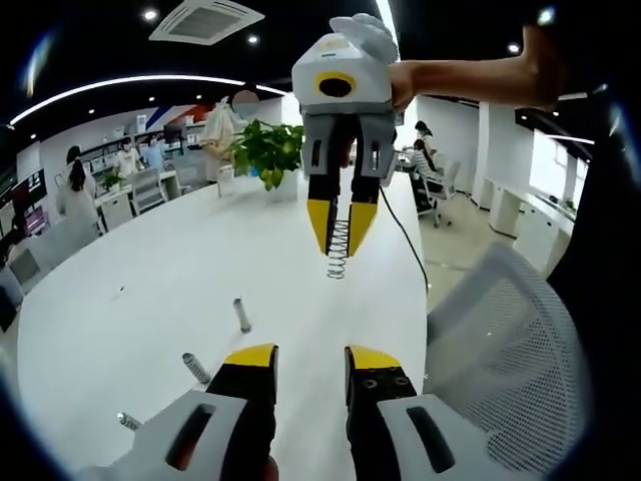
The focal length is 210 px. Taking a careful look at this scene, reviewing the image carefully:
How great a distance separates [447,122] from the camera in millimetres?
3778

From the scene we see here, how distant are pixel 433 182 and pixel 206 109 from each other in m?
6.187

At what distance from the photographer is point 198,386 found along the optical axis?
193mm

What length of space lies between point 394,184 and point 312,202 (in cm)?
113.2

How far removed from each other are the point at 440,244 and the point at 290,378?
8.031ft

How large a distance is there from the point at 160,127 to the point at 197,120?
1156mm

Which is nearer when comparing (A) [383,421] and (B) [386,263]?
(A) [383,421]

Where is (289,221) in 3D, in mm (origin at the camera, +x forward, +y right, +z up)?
(632, -76, 84)

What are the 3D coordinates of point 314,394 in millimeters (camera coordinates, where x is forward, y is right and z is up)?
(200, 0, -164)

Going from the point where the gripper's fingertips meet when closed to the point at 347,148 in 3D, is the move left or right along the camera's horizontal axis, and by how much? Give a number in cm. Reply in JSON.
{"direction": "right", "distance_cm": 2.7}

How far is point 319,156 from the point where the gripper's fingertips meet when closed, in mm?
149

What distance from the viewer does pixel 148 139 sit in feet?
11.227

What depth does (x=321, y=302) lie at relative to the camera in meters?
0.337

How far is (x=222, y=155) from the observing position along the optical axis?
1241 mm

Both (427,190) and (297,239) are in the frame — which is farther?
(427,190)

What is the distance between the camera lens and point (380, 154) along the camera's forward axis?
15.4 centimetres

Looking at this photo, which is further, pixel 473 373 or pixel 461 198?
pixel 461 198

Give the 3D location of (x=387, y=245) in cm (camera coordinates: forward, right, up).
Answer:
(50.5, 17.9, 1.2)

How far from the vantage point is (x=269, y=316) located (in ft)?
1.012

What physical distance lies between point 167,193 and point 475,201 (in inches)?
230.51

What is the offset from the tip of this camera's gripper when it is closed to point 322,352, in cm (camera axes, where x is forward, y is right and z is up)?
(13.8, 0.6, -7.5)

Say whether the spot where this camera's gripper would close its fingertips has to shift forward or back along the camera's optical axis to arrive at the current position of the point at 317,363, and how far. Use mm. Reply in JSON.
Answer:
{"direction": "forward", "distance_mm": 123}

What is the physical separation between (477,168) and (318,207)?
5196 mm

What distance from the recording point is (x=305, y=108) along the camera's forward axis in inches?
5.96

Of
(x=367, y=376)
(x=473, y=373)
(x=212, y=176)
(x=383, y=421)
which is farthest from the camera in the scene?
(x=212, y=176)

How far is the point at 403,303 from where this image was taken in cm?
32.8

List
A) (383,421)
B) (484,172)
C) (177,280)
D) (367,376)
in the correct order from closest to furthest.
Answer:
(383,421)
(367,376)
(177,280)
(484,172)
